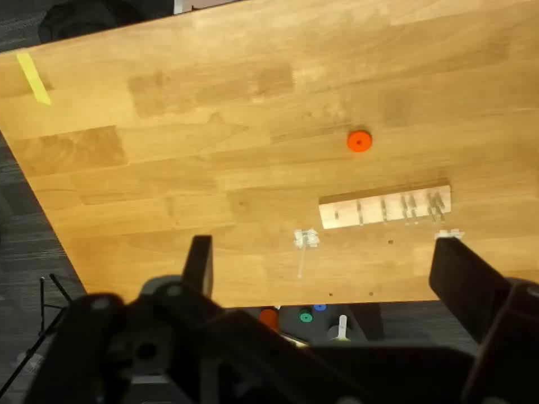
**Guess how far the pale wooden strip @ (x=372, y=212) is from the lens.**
28.7 inches

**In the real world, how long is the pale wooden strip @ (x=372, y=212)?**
8.6 inches

